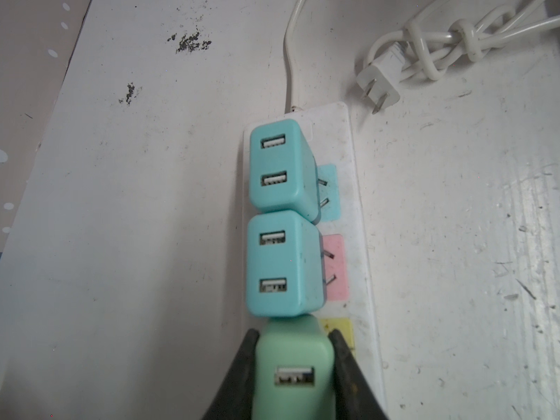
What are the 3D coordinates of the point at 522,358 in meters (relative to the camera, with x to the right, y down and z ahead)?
(0.127, 0.073, 0.118)

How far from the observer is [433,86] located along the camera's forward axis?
0.164 metres

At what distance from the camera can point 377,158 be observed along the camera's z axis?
167 millimetres

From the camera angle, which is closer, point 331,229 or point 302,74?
point 331,229

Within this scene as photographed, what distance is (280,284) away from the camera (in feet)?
0.315

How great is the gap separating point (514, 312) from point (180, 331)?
0.222 m

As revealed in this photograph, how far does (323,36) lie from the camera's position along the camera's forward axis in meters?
0.208

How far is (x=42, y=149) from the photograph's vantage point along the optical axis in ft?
1.067

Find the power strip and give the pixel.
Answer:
(357, 225)

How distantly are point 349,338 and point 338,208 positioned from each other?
0.066 meters

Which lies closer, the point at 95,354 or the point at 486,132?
the point at 486,132

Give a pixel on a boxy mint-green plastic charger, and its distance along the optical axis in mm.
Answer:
[293,363], 74 mm

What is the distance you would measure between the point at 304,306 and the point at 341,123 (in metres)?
0.110

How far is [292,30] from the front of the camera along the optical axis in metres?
0.221

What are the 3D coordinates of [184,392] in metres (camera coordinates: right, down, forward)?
(-0.069, 0.125, 0.181)

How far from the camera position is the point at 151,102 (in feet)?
0.884

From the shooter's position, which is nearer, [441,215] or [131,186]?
[441,215]

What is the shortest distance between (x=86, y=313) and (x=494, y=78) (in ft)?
1.240

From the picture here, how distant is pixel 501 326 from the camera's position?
0.123m
